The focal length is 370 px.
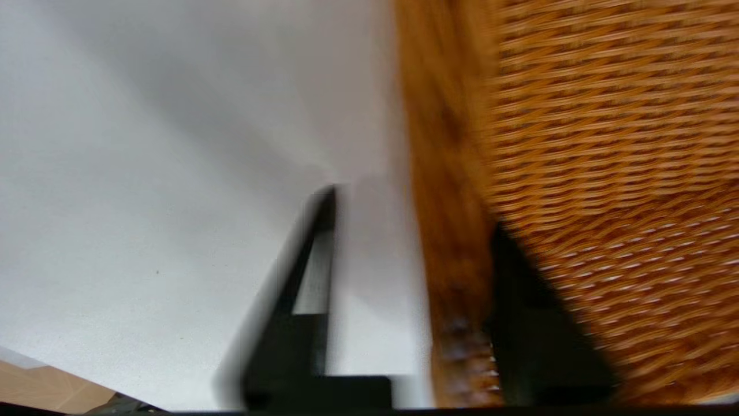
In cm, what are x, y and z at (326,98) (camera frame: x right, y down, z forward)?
(-1.8, -4.3, 14.0)

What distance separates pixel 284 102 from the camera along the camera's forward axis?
0.450 feet

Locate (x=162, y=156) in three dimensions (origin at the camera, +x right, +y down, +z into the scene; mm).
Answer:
(-78, -21, 136)

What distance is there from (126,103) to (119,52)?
0.016 metres

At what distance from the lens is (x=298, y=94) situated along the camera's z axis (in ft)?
0.449

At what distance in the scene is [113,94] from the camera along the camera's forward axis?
4.82 inches

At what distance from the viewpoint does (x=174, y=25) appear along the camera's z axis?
11.7 cm

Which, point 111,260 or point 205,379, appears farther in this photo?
point 205,379

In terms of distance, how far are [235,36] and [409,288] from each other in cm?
14.1

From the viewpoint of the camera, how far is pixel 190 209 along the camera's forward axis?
0.149 m

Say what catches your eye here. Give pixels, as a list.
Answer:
- orange basket [606,145]

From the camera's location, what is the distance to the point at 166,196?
0.471 feet

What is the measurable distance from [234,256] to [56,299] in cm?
7.4

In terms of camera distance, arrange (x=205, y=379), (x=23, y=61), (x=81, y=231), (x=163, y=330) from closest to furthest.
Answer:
(x=23, y=61), (x=81, y=231), (x=163, y=330), (x=205, y=379)

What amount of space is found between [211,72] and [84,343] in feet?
0.454

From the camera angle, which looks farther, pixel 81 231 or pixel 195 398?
pixel 195 398

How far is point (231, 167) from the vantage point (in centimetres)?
14.4

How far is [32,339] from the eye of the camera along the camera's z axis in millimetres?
161
